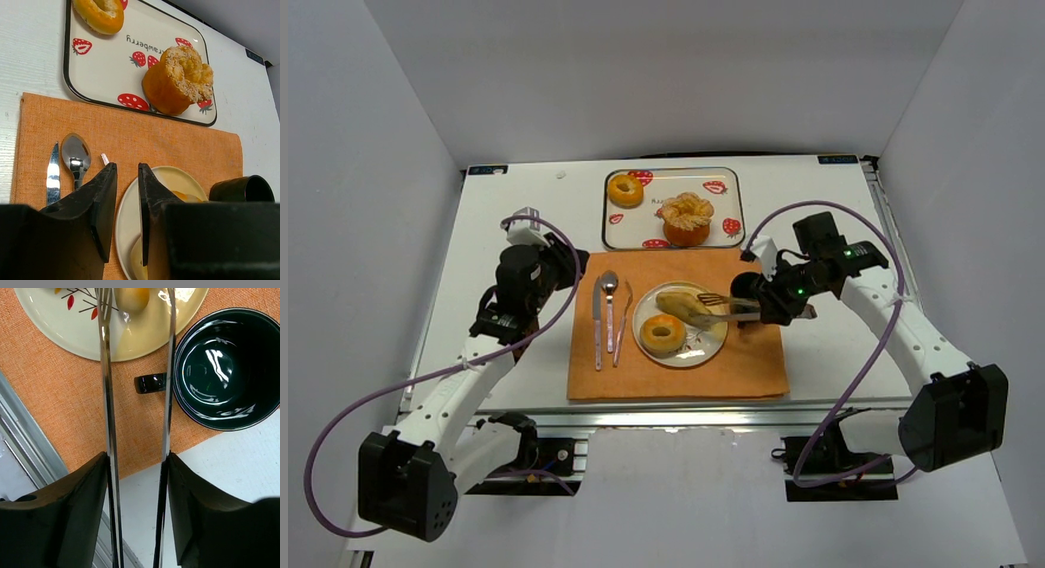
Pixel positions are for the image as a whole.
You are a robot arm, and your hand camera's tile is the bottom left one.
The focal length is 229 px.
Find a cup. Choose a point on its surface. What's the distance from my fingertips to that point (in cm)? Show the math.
Where the fingertips would meet: at (137, 456), depth ≈ 14.9 cm
Cup: at (233, 364), depth ≈ 23.3 cm
Forward = object depth − fingertip depth = 23.3 − 14.9 = 8.4 cm
Right of the fingertips ≈ 9.5 cm
Down from the fingertips ≈ -8.5 cm
Straight-line distance = √(forward² + right² + down²) = √(8.4² + 9.5² + (-8.5)²) = 15.3 cm
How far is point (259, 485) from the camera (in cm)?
28.5
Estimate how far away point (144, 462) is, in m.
0.279
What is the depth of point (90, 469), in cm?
11.0
